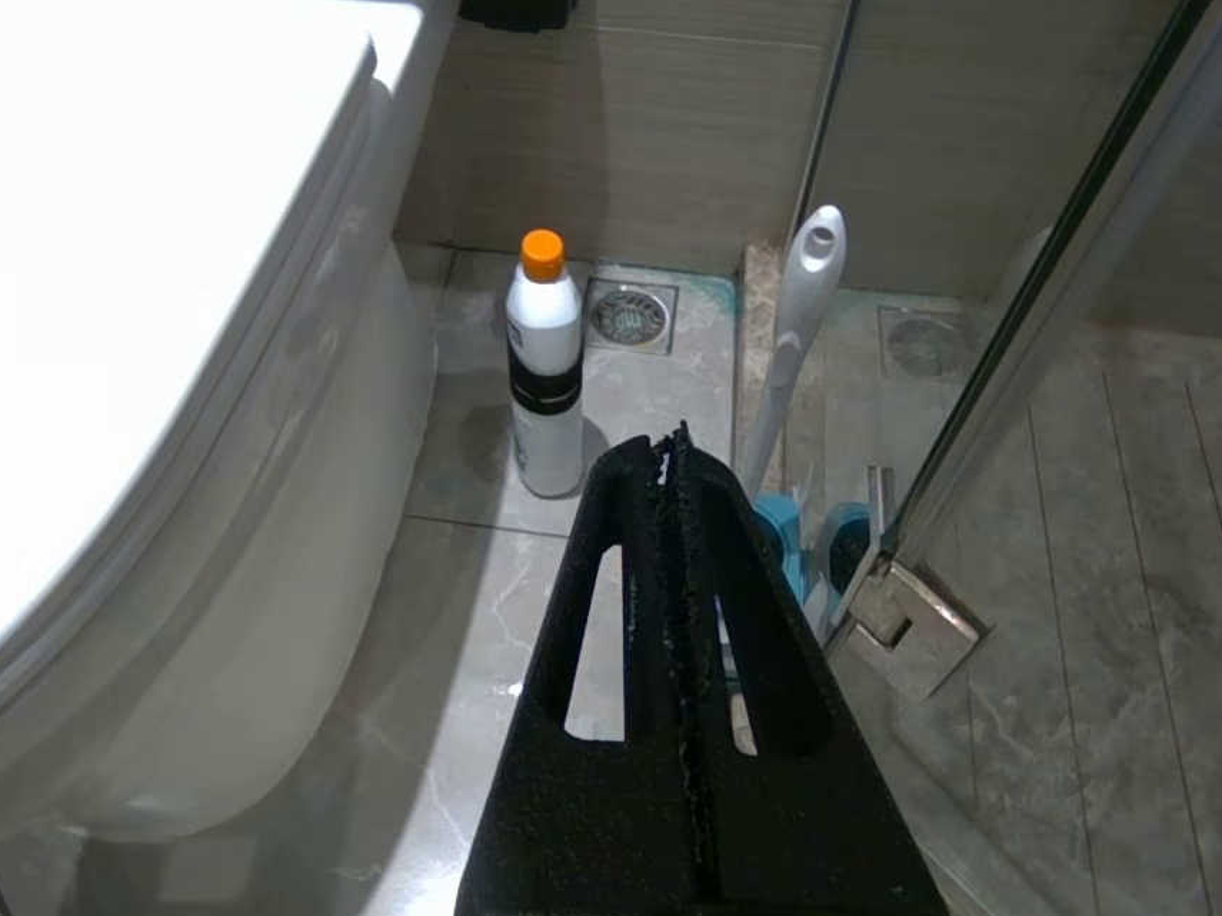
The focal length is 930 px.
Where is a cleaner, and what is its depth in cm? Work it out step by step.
Position in the image: (543, 369)
Opposite edges: (508, 365), (581, 363)
Size in the image = sqrt((581 - 508)^2 + (365 - 363)^2) = 73 px
True size: about 5.9 cm
Distance = focal length * true size / size in the image = 930 * 5.9 / 73 = 75.2 cm
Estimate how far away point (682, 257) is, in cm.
104.1
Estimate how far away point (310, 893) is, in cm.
71.2
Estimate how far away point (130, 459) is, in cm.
37.3
